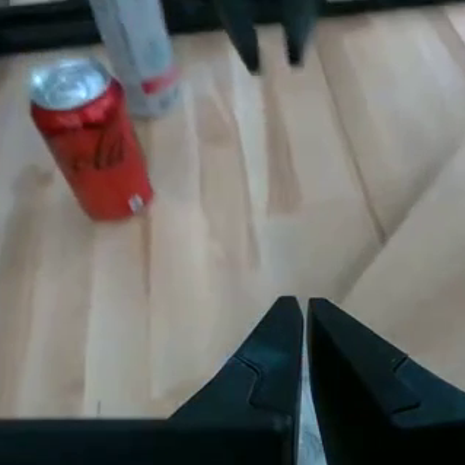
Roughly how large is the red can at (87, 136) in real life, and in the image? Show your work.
True span ~ 12.5 cm
Opposite edges: (64, 60), (113, 219)
Span in the image = sqrt((113 - 64)**2 + (219 - 60)**2) = 166 px
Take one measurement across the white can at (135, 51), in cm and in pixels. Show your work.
True span ~ 5.6 cm
Opposite edges: (109, 59), (169, 41)
Span in the image = sqrt((169 - 109)**2 + (59 - 41)**2) = 63 px
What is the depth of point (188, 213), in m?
0.41
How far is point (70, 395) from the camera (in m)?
0.32
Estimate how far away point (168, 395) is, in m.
0.32
